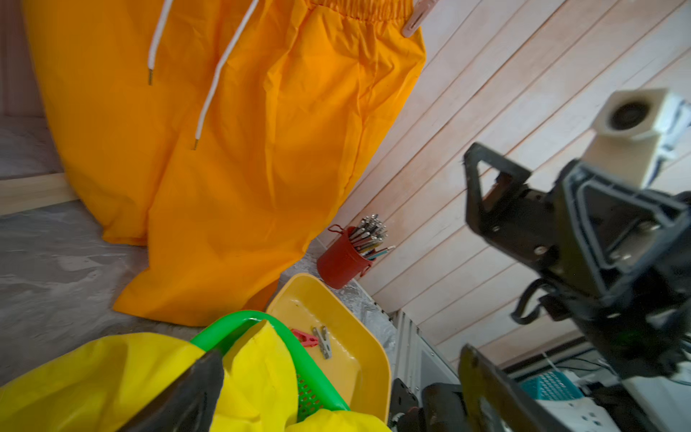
For the TCP to reach the pale pink clothespin located at (414, 26), what translation is needed in the TCP frame?
Answer: right 8.7 centimeters, then up 15.1 centimeters, then forward 28.5 centimeters
what's the side-to-side gap from the fingers to the red pen cup located at (342, 263)
Answer: right 0.6 centimeters
Measured only along the gripper's pointing direction, how far away from the fingertips is the red pen cup located at (342, 263)?
Answer: 38.0 centimeters
